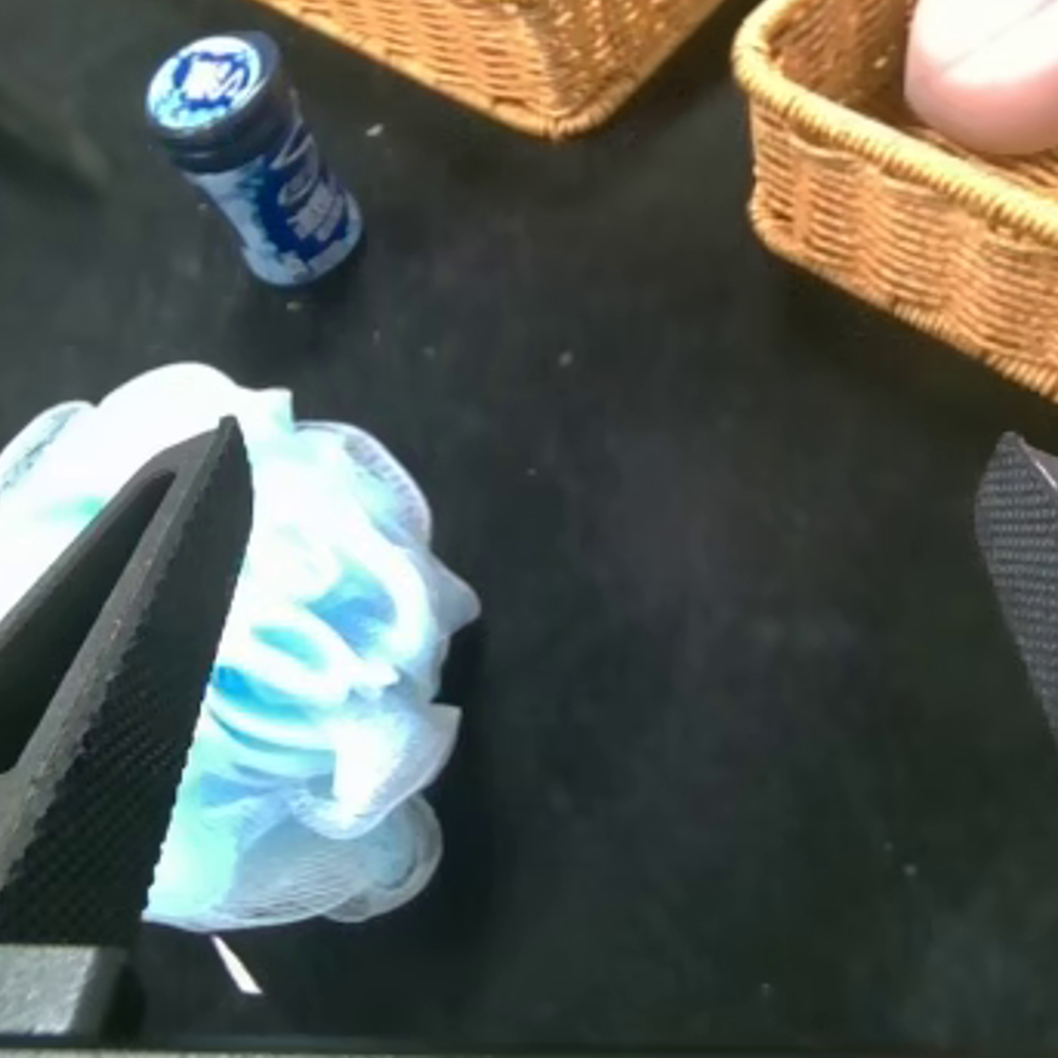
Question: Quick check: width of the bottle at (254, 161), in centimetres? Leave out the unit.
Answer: 4.3

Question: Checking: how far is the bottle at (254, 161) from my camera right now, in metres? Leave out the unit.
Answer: 0.341

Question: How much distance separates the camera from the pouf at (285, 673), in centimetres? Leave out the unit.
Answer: 21.7

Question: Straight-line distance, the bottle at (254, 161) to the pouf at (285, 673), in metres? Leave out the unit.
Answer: 0.203

